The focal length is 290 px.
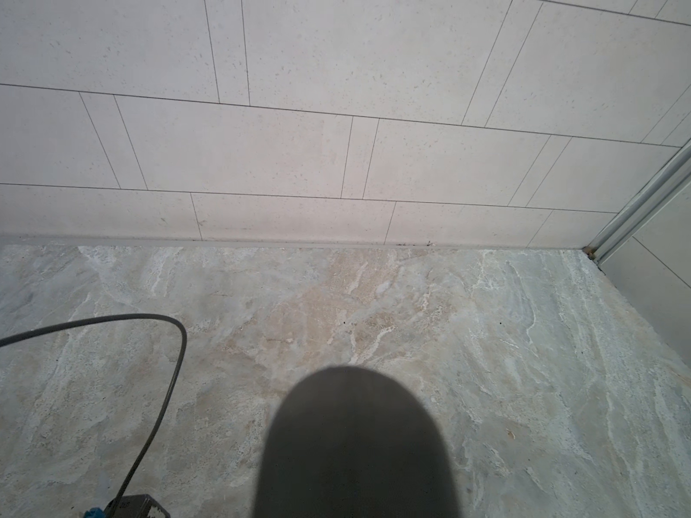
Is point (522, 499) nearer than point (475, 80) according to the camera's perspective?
Yes

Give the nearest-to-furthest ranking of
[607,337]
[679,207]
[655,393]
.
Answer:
1. [655,393]
2. [607,337]
3. [679,207]

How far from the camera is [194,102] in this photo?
14.55 inches

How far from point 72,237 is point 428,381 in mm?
577

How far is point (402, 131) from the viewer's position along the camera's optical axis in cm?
43.2

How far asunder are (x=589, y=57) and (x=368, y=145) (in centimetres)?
29.6

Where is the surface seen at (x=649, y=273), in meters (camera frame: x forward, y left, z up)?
(0.564, -0.565, -0.027)

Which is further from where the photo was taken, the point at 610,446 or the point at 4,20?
the point at 610,446

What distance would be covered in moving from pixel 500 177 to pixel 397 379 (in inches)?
14.28

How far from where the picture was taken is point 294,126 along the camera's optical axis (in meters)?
0.407

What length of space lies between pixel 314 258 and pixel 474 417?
30.6 cm

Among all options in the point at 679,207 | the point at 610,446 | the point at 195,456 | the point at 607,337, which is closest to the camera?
the point at 195,456

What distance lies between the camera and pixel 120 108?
0.360 m

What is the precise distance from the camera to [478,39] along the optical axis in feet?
1.216

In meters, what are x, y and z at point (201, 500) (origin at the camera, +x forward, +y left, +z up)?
(0.254, 0.135, -0.210)

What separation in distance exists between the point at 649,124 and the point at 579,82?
0.522 feet

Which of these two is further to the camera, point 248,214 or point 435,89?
point 248,214

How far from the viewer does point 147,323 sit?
362 millimetres

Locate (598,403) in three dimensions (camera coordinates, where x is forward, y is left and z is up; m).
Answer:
(0.389, -0.334, -0.179)

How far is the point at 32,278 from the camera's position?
1.248ft

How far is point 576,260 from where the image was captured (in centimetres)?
58.9

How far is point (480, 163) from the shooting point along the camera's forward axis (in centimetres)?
48.6

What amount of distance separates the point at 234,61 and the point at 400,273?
356 mm
